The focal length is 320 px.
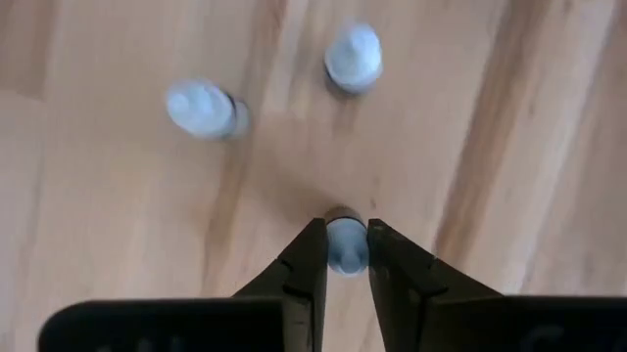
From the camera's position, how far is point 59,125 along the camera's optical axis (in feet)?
0.45

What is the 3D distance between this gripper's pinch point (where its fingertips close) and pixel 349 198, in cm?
3.1

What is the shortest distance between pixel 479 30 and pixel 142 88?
144mm

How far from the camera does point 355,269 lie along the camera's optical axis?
10.0 cm

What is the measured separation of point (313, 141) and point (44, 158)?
0.391 feet

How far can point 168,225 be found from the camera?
0.461ft

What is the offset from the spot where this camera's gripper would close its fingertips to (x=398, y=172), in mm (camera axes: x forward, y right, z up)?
(27, 24, 21)

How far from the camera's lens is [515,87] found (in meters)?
0.13

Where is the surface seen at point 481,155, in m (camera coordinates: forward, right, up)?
(0.135, 0.070, 0.009)

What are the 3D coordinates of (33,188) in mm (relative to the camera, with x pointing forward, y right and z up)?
(140, -126, -5)

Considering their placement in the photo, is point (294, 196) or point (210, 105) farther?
point (294, 196)

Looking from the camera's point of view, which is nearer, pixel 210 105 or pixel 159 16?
pixel 210 105

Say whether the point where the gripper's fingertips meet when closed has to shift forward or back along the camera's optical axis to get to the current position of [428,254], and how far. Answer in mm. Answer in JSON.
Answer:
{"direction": "back", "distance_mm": 32}

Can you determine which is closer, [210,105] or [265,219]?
[210,105]

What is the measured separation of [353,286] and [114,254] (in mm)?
109

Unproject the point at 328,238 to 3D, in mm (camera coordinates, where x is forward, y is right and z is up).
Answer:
(104, 4, -20)

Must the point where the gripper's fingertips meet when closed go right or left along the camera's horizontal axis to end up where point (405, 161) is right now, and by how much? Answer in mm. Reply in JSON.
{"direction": "right", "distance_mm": 27}

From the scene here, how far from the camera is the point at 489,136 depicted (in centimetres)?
13.4

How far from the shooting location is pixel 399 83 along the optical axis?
5.22 inches

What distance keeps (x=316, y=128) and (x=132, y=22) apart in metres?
0.09

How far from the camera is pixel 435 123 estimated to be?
0.440 feet

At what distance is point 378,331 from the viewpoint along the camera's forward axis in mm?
144

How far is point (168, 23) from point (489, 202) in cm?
15.7

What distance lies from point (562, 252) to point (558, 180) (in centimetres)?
3.3

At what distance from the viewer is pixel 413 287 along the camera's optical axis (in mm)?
63
